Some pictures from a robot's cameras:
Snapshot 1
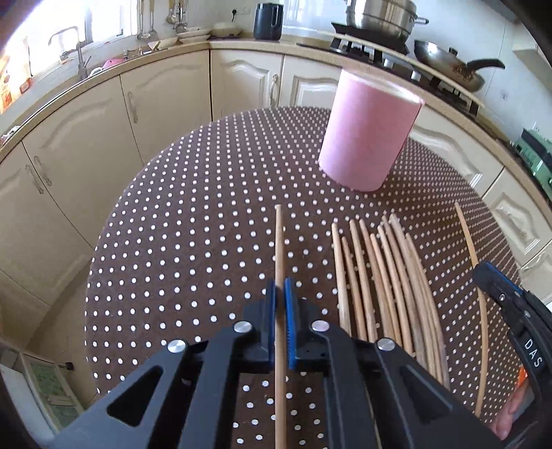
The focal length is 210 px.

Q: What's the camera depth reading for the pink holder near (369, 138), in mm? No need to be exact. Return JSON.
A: {"value_mm": 164}
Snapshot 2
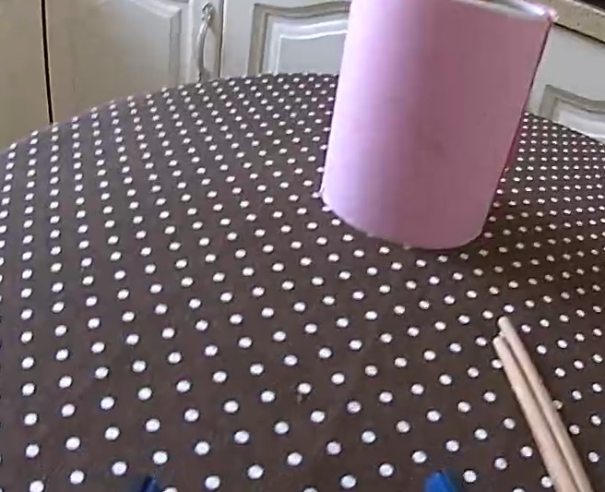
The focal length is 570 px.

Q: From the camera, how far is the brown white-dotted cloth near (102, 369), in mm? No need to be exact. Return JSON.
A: {"value_mm": 170}
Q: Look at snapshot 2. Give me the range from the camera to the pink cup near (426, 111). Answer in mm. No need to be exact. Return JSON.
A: {"value_mm": 213}
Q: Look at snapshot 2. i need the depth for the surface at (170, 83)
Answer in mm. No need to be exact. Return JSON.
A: {"value_mm": 908}
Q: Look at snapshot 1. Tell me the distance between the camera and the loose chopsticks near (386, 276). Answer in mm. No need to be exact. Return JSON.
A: {"value_mm": 150}
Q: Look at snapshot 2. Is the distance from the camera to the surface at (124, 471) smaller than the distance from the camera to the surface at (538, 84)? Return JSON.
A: {"value": true}
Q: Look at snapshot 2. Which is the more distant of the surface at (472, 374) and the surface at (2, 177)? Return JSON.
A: {"value": "surface at (2, 177)"}
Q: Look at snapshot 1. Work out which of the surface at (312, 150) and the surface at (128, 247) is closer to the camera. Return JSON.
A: {"value": "surface at (128, 247)"}
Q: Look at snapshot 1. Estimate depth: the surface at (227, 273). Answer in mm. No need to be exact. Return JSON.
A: {"value_mm": 145}
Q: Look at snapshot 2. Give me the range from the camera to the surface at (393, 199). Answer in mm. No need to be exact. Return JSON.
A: {"value_mm": 237}
